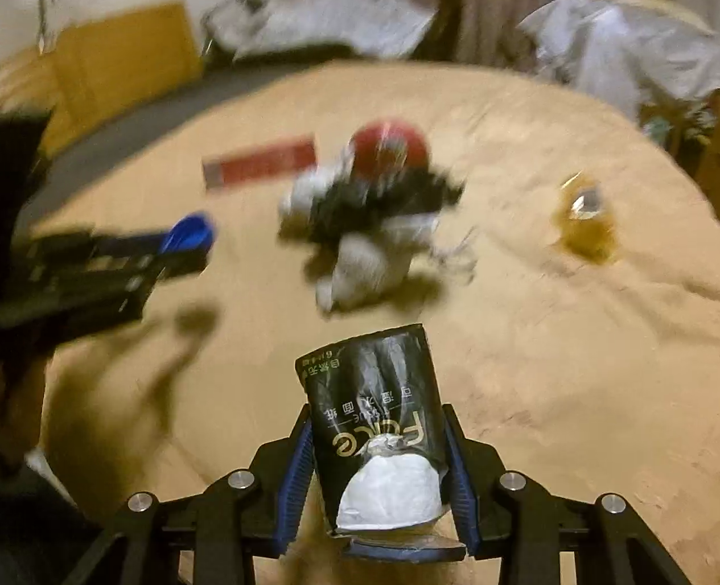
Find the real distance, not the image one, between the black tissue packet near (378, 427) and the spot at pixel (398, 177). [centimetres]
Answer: It's about 14.7 cm.
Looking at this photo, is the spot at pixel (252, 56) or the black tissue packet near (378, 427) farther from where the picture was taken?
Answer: I'd go with the spot at pixel (252, 56).
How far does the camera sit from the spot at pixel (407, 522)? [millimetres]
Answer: Depth: 80 mm.
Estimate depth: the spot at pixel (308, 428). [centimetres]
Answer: Maybe 10.1 cm.
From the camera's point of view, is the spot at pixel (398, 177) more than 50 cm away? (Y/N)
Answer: N
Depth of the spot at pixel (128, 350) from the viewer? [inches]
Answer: 8.3 in, roughly.
